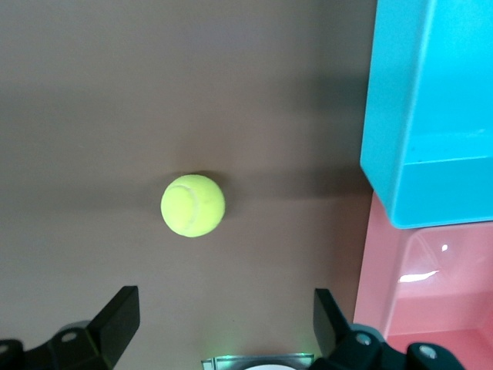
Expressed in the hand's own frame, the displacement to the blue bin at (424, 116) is 8 in right, 5 in up and 7 in forward.
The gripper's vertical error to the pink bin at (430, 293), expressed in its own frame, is 6 in down.
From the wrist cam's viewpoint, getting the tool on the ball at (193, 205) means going up.
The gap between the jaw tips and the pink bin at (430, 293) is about 17 in.
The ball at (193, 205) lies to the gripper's left.
